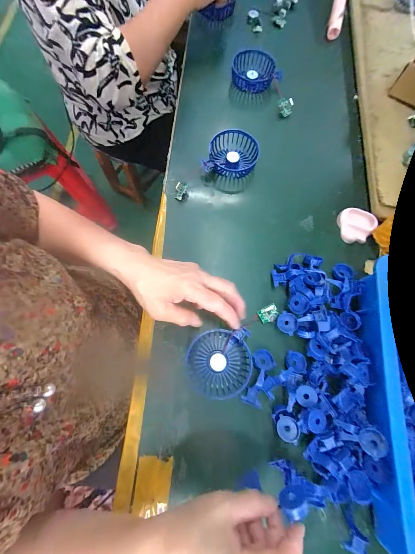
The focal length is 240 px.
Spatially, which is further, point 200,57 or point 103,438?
point 200,57

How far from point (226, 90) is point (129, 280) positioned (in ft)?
2.214

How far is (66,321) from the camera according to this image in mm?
237

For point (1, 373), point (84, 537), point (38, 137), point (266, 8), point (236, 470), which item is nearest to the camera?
point (1, 373)

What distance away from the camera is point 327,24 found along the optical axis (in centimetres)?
55.4

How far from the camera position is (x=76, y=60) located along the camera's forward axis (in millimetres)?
437

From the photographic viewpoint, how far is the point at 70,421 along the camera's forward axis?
0.256m

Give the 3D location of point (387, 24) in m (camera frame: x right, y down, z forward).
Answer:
(0.410, -0.574, 0.535)

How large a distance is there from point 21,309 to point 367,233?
0.481m

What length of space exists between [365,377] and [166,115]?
2.667 feet

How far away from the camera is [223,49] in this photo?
0.596 m

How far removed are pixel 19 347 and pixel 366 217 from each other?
1.647ft

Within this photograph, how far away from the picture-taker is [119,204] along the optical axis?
118.2 cm

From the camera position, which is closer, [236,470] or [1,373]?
[1,373]

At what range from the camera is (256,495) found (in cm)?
25.0

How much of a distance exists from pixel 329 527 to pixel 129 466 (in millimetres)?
268

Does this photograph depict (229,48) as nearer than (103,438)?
No

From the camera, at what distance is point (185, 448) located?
0.316m

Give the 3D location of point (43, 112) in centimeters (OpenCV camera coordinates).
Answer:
(-77.5, -77.5, 110.8)

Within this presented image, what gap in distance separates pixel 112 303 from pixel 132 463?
23.8cm

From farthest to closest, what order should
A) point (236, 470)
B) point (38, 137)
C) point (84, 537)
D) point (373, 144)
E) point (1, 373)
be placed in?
point (38, 137) → point (373, 144) → point (236, 470) → point (84, 537) → point (1, 373)

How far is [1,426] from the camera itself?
19.3 centimetres

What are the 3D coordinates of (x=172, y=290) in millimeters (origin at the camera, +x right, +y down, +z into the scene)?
(-41, 16, 276)
